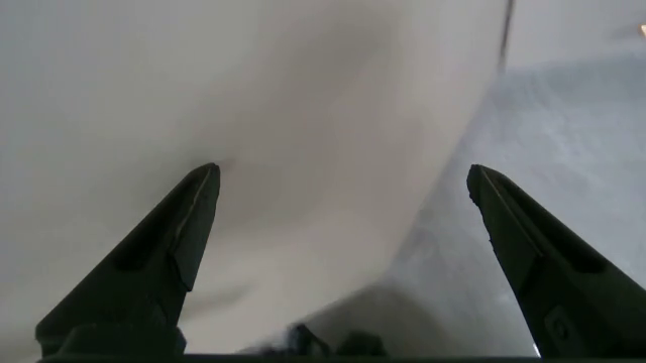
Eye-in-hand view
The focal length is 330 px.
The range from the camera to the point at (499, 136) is 59.7 cm.
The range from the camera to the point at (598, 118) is 53.4 cm.
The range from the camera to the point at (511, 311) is 56.1 cm.
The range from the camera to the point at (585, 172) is 53.1 cm.
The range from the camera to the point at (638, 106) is 51.4 cm.
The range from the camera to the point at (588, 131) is 53.7 cm.
